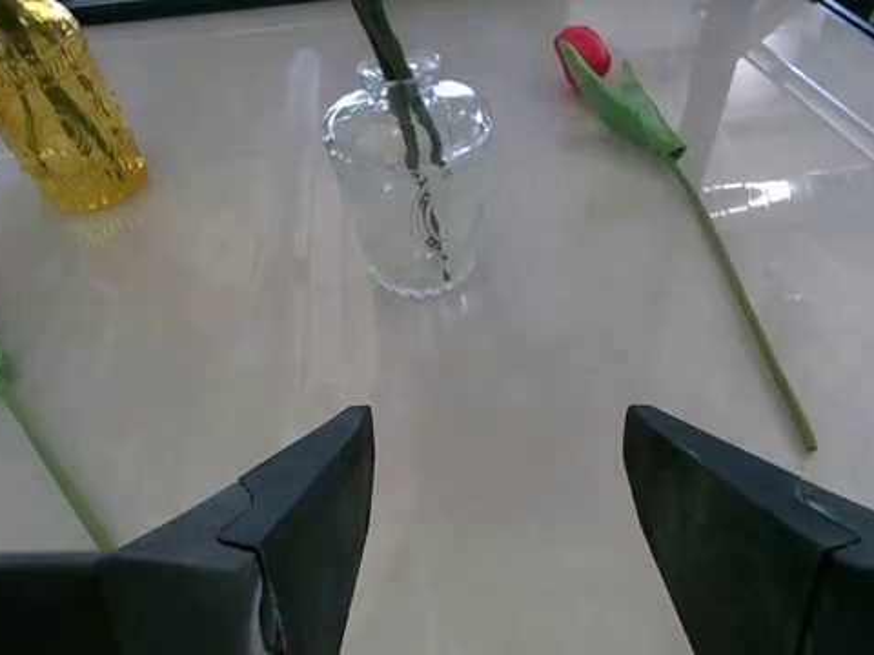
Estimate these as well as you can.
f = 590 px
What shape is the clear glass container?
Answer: It has a rounded body with broad shoulders and a narrow neck that flares at the lip.
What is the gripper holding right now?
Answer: Nothing, its jaws are empty.
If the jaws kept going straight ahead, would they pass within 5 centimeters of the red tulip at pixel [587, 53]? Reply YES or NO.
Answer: NO
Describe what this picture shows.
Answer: Black gripper jaws are open above a shiny pale surface with a clear glass vase holding dark stems, a yellow glass vase, a red tulip lying down and another green stem at the left.
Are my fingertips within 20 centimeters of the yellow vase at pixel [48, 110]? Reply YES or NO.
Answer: NO
